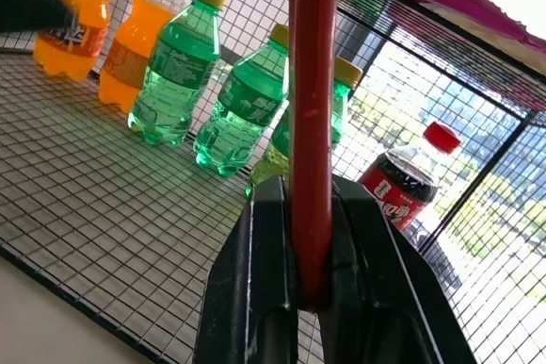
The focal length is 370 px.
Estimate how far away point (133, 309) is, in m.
0.190
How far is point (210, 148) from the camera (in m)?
0.355
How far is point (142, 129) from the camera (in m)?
0.353
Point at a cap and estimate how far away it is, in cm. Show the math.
Location: (440, 134)
Endpoints: (429, 125), (454, 149)
Size in the image = sqrt((454 - 429)^2 + (149 - 125)^2) = 35 px
Real size: about 2.9 cm
Distance from the camera = focal length * real size / size in the image = 370 * 2.9 / 35 = 30.7 cm
